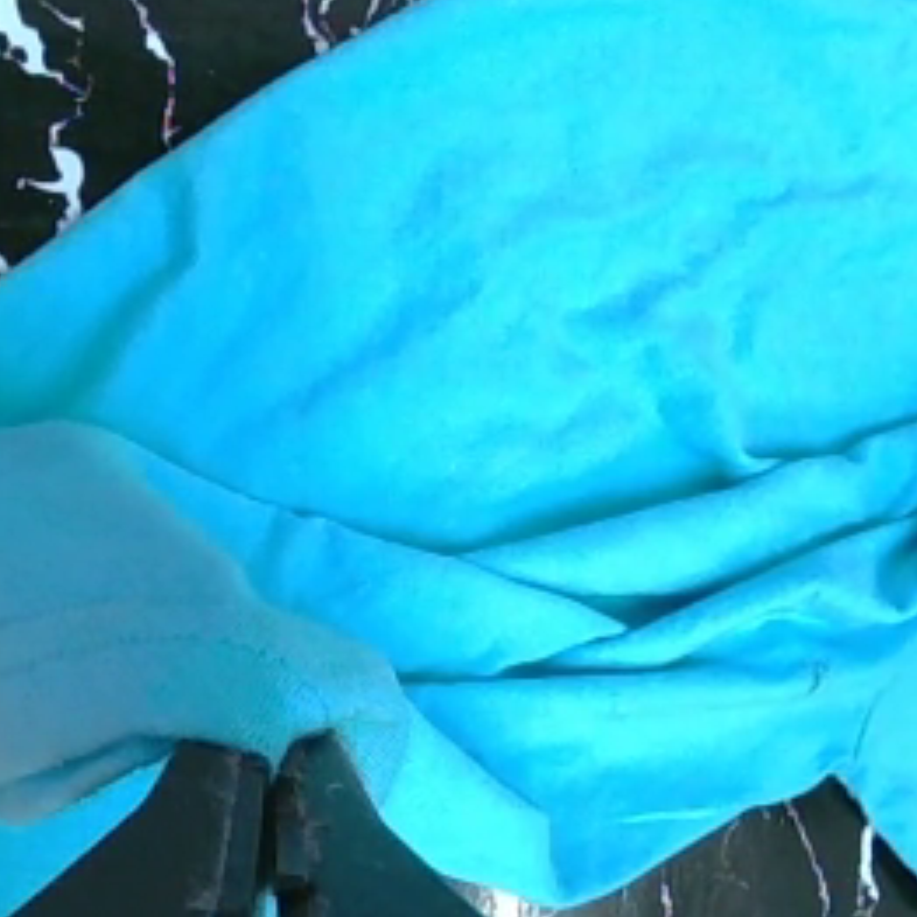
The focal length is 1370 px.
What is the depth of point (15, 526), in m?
0.247
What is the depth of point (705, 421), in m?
0.378
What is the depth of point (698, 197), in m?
0.376
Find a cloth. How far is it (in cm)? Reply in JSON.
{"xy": [712, 372], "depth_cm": 37.7}
